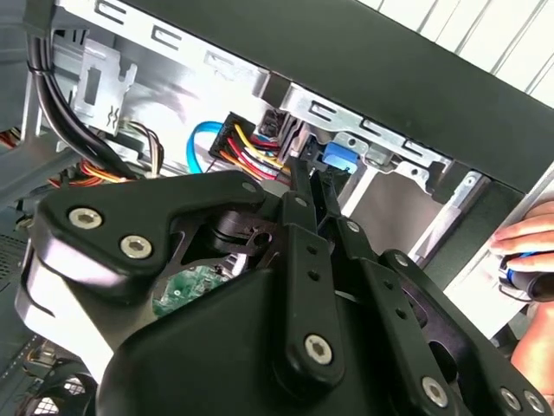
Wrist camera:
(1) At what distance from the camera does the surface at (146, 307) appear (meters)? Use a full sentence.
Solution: The distance between the lens and the surface at (146, 307) is 0.073 meters.
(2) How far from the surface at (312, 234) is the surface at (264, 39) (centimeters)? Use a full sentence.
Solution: The estimated distance from the surface at (312, 234) to the surface at (264, 39) is 7.9 centimeters.
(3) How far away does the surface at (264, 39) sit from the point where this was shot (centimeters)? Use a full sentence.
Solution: From the viewpoint of this photo, the surface at (264, 39) is 13.0 centimeters away.
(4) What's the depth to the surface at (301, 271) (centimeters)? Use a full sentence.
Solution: The surface at (301, 271) has a depth from the camera of 8.2 centimeters.
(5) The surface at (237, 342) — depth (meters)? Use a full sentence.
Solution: The z-distance from the camera to the surface at (237, 342) is 0.066 meters.
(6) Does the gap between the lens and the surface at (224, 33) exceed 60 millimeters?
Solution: Yep.
